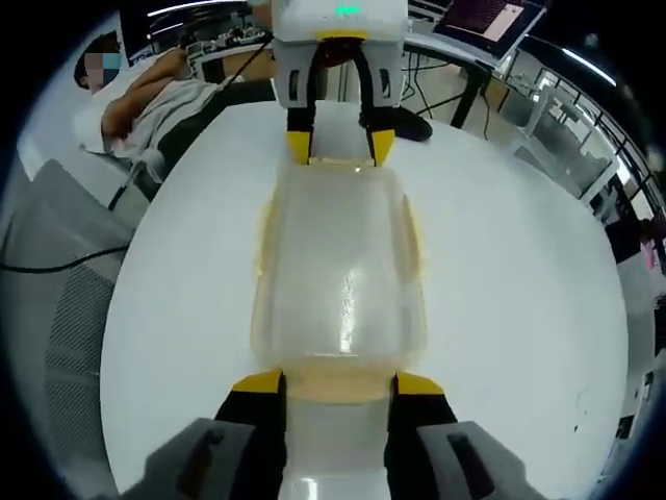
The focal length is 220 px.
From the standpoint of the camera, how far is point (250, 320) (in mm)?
143

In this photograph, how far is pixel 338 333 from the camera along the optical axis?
127 mm

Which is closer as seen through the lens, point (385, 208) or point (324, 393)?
point (324, 393)

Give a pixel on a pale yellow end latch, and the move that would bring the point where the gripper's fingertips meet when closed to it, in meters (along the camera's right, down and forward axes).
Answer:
(339, 380), offset (-0.009, 0.008, -0.019)

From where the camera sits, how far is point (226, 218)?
0.18m

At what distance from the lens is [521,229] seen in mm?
202

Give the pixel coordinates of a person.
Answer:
[157, 99]

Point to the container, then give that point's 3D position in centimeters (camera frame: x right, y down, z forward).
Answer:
(339, 271), at (0.3, 0.3, 14.3)

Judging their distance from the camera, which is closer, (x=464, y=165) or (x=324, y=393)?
(x=324, y=393)

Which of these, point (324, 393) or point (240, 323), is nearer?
point (324, 393)

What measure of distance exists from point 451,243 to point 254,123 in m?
0.30

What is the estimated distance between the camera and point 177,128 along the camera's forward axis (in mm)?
395

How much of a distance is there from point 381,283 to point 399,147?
7.66 inches

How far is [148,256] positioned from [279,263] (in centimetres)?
14.8

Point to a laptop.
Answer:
[487, 18]

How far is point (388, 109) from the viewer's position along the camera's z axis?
0.14 metres

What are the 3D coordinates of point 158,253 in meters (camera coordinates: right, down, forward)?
(-0.170, -0.012, 0.161)

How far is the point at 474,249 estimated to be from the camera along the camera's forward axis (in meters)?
0.18

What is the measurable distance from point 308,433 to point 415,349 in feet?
0.31

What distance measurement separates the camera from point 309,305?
0.439 feet

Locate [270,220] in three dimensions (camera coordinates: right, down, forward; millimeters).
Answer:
(-50, -36, 162)
